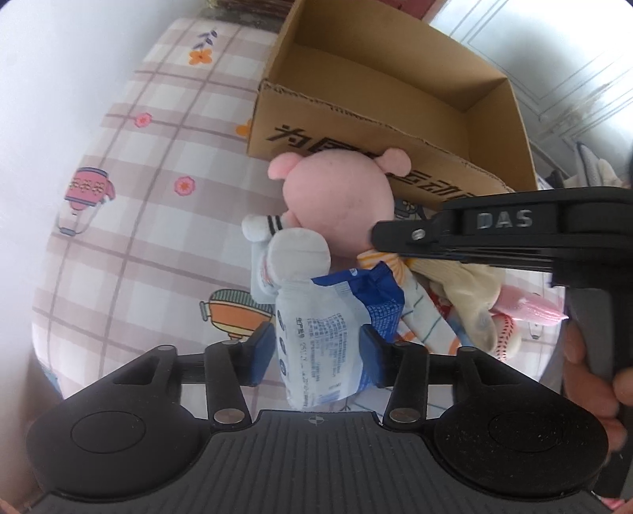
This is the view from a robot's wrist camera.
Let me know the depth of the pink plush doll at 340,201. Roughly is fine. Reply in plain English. The scene depth at the pink plush doll at 340,201 is 0.22 m.
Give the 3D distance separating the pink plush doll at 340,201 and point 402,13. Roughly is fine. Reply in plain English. In the real scene, the pink plush doll at 340,201 and point 402,13 are separated by 0.27 m, point to point.
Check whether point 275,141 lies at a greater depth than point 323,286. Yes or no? Yes
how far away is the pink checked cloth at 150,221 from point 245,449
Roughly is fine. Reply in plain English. Point 245,449 and the pink checked cloth at 150,221 sit about 0.24 m from each other.
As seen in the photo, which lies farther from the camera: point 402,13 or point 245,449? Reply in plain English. Between point 402,13 and point 245,449, the object deeper in the scene is point 402,13.
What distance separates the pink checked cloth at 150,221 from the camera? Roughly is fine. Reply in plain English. Relative to the camera, the pink checked cloth at 150,221 sits at a depth of 0.24 m.
